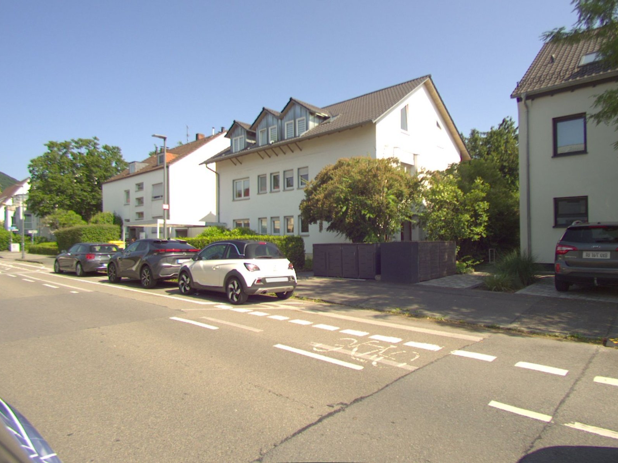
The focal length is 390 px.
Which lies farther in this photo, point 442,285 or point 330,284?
point 330,284

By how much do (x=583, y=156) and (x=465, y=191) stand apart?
13.0 feet

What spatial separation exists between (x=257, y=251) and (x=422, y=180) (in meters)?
7.06

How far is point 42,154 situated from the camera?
5271 cm

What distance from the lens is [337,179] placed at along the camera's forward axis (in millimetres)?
12834

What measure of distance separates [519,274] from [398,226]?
4.06 meters

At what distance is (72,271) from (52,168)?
42211 mm

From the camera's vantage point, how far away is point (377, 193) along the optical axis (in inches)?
490

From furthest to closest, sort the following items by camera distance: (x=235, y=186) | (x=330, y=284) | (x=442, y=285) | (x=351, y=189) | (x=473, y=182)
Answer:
(x=235, y=186), (x=473, y=182), (x=351, y=189), (x=330, y=284), (x=442, y=285)

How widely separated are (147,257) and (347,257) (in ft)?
21.0

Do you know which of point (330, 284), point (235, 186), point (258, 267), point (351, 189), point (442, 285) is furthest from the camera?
point (235, 186)

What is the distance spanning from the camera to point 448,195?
14.8 metres

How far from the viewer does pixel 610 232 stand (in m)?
8.11

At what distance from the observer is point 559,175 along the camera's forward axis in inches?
529

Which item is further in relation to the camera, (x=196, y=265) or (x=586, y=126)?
(x=586, y=126)

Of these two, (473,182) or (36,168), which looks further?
(36,168)

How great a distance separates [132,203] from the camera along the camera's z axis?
1521 inches

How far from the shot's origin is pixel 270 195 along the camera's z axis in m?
24.5

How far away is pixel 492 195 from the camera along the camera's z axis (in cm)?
1549

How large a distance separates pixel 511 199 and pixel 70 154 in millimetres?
59843

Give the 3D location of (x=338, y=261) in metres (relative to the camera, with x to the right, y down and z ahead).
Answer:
(1.04, 1.01, 13.18)

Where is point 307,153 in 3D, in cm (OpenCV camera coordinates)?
(-5, -436, 2222)

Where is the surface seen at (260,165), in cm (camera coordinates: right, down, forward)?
(-316, -415, 2519)
